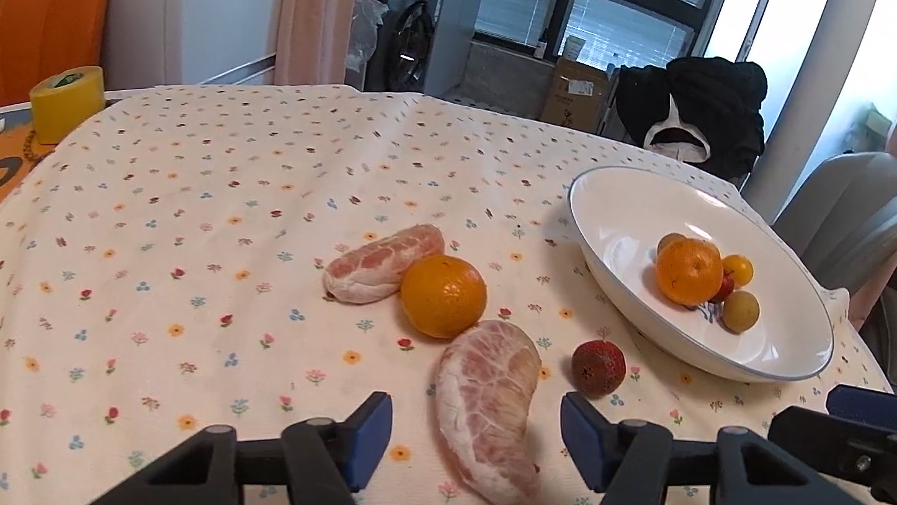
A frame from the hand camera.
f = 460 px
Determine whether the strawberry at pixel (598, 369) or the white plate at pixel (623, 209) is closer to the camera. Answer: the strawberry
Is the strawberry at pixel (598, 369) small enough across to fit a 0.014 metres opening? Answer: no
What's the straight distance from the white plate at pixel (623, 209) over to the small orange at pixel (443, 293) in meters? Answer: around 0.180 metres
